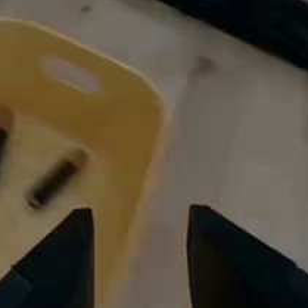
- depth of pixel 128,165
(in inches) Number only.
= 9.4
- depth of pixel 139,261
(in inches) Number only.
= 9.3
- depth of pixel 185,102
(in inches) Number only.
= 12.6
